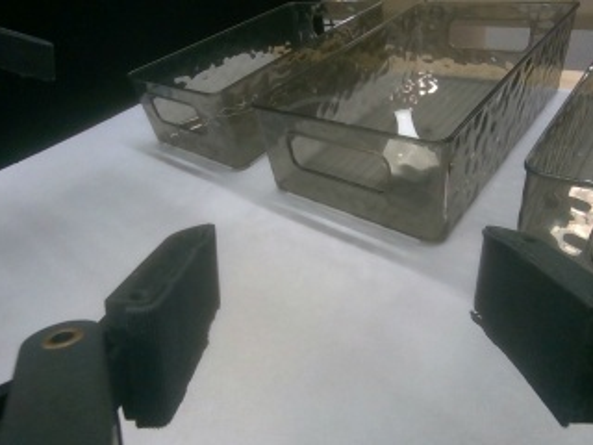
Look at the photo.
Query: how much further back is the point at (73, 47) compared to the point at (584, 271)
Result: around 539 millimetres
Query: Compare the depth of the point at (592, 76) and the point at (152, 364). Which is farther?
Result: the point at (592, 76)
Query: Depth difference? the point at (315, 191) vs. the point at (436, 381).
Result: around 115 millimetres
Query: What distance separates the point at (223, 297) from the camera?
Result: around 262 millimetres
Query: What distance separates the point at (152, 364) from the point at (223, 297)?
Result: around 200 millimetres
